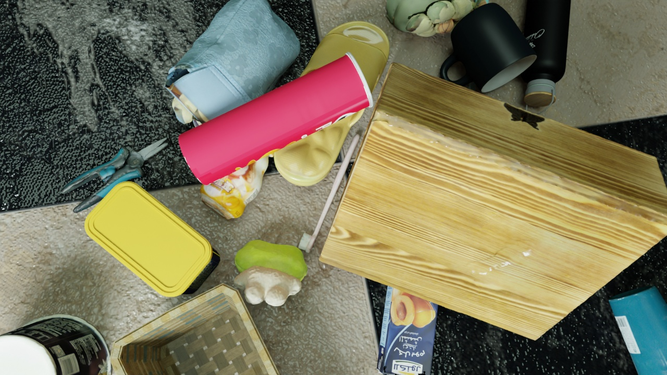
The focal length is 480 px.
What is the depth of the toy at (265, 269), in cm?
58.2
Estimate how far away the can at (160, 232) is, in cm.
57.3
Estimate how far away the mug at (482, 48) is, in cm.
67.7
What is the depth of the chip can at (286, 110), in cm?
56.4
